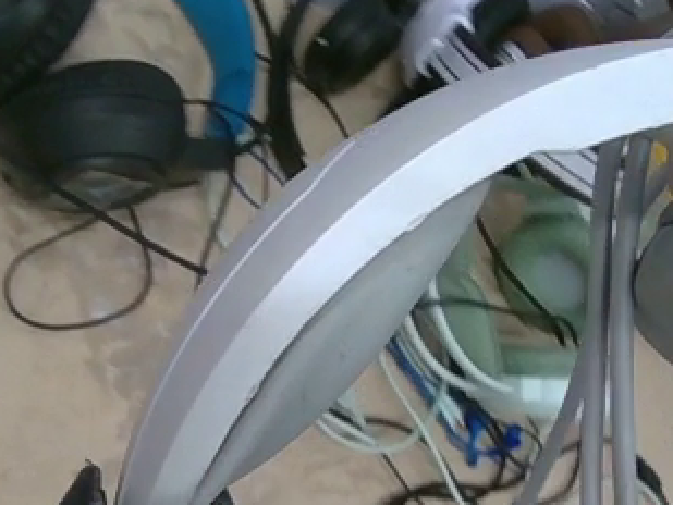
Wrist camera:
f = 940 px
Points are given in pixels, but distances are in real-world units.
Operator: What's the distance between the spot at (292, 92) and the spot at (136, 51)? Spell it out.
Robot: Twelve centimetres
Operator: So how far away from us is the spot at (393, 225) in this picture? Spell it out.
Robot: Eleven centimetres
Operator: Estimate, in the real 3D scene, the distance from the spot at (282, 286) to the spot at (179, 403). Spell it out.
Robot: Two centimetres
Operator: Of the two, the spot at (55, 451) and the spot at (136, 51), which is closest to the camera?
Robot: The spot at (55, 451)
Operator: Work out how far the spot at (292, 92) is from the camera's viewpoint. Spell it out.
Robot: Sixty-five centimetres
Operator: From the camera, how far is the spot at (179, 403)? Spell it out.
Robot: Eleven centimetres
